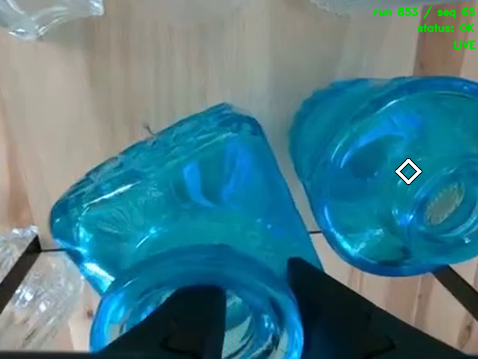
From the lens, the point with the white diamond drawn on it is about 4.4 inches away.
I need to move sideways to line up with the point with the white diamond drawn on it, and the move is 1.7 inches to the right.
